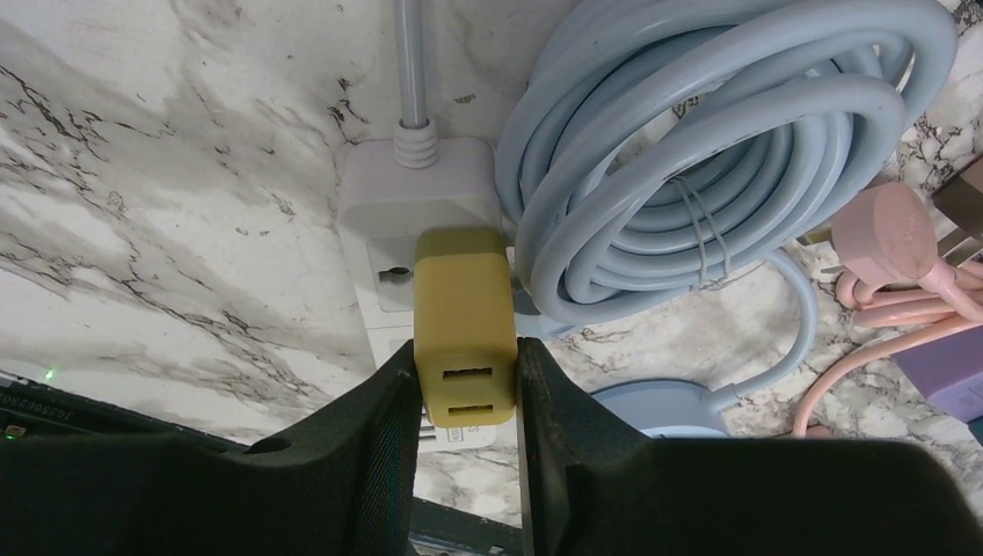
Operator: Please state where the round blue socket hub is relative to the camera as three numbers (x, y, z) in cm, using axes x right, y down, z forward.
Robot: 8.8, 6.5, 26.8
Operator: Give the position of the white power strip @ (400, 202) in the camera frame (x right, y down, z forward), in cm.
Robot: -2.7, -2.3, 14.1
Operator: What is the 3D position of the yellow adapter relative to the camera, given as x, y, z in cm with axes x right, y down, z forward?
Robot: -0.8, 1.6, 12.3
